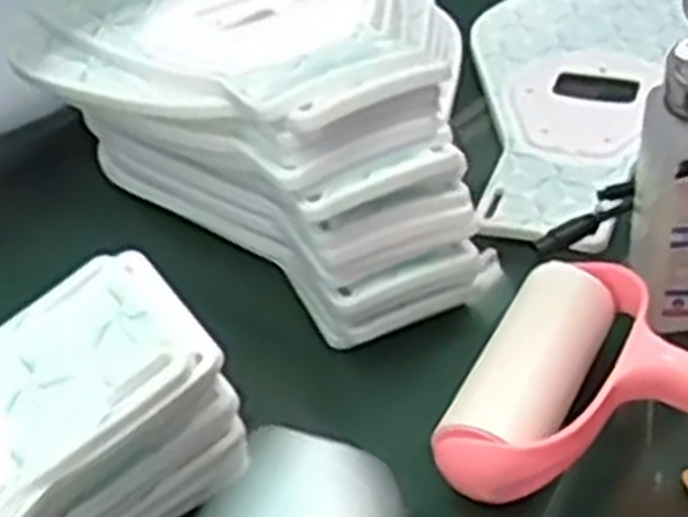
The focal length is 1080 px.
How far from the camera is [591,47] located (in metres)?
0.657

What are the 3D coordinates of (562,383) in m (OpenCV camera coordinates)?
(0.102, 0.058, 0.493)

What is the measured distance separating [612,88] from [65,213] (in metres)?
0.316

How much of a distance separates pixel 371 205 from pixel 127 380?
0.135m

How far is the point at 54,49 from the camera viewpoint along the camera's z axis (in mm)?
542

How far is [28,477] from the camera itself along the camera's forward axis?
1.183 ft

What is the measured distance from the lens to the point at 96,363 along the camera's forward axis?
0.379 metres

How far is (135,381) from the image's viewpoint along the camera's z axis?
37.0 cm

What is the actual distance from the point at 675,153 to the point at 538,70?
23.1cm

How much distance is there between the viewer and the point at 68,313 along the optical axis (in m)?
0.396

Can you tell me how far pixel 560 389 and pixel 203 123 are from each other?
200 millimetres

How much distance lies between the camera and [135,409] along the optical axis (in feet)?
1.201

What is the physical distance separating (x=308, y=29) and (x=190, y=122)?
0.070 m

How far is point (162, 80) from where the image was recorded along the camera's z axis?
51.3 centimetres

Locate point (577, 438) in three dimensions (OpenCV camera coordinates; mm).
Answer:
(87, 67, 391)

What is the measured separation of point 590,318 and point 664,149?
0.084m

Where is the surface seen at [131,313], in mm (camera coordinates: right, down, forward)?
(-71, 20, 387)

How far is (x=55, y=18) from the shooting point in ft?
1.820
